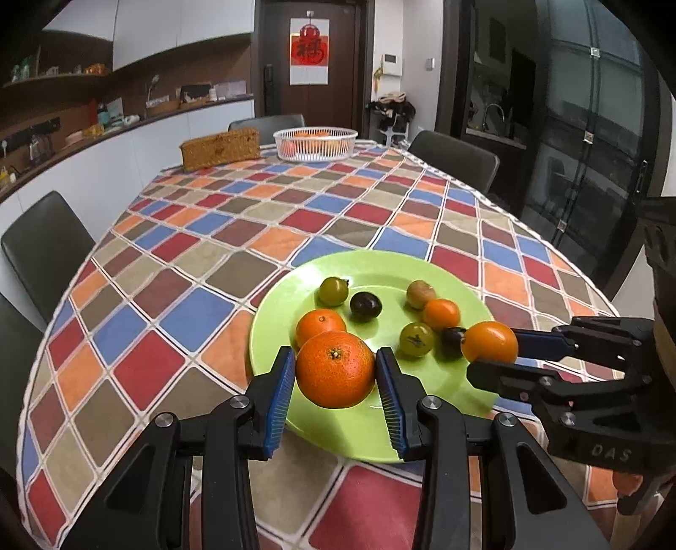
What's the distance from my viewpoint to pixel (262,331)?
20.6 centimetres

Which has the lower depth value, pixel (314,215) or pixel (437,186)?
Pixel (314,215)

From the viewpoint of this shot, is pixel (350,447) under 8 centimetres away? Reply YES or NO.
NO

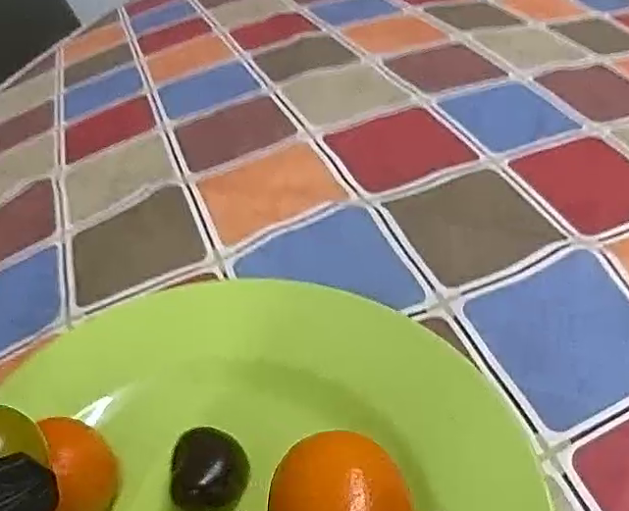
What's the distance from my viewpoint to pixel (310,216)?
29.5 centimetres

Which has the lower depth value, pixel (220,337) or pixel (479,95)?
Pixel (220,337)

From the viewpoint of this shot, is pixel (109,431) under 10 centimetres away? Reply YES or NO.
NO

